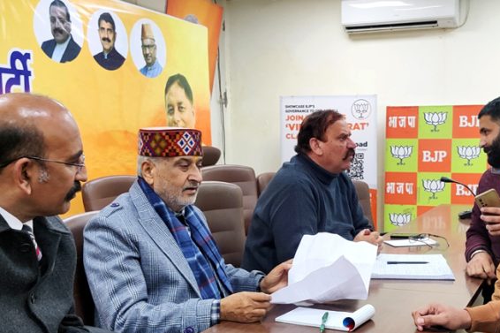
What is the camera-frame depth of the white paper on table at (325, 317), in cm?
150.8
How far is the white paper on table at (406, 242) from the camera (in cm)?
262.3
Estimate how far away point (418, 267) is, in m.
2.082
